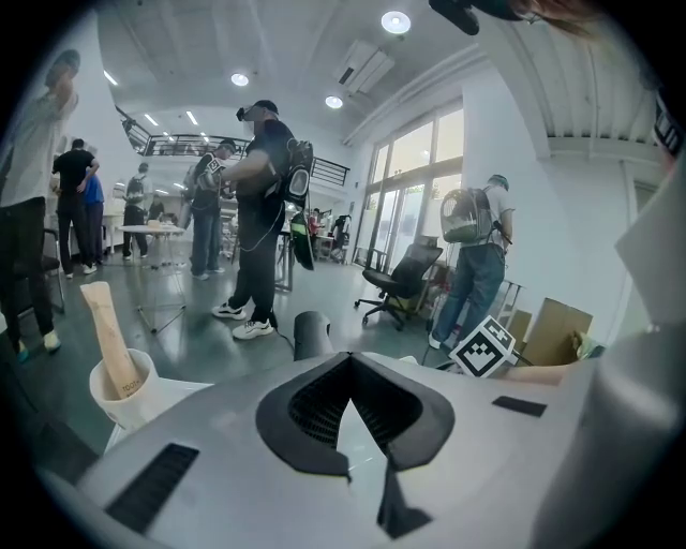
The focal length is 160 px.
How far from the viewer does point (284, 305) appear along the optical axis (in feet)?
5.224

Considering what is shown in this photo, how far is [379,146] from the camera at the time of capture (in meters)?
4.507

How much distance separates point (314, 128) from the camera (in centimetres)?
461.0

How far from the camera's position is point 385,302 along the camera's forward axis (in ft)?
5.790

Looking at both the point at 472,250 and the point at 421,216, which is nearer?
the point at 472,250

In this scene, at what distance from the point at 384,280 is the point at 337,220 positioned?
4.063 meters

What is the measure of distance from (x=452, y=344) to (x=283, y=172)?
1978 mm

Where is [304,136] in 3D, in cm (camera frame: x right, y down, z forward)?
(-150.4, -489.8, 461.7)

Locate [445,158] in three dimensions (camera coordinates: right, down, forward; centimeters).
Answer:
(195.1, -233.6, 253.3)

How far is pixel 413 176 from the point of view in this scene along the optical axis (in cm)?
322.7

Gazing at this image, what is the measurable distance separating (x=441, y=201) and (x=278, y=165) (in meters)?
3.021

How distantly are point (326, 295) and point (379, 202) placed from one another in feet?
11.108

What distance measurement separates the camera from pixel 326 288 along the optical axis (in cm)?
237.8

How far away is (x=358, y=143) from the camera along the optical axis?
5.012m

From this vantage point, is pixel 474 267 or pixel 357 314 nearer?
pixel 474 267

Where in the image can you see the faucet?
[312, 335]

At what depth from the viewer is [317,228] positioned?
488.0 centimetres

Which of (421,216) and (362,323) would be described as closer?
(362,323)
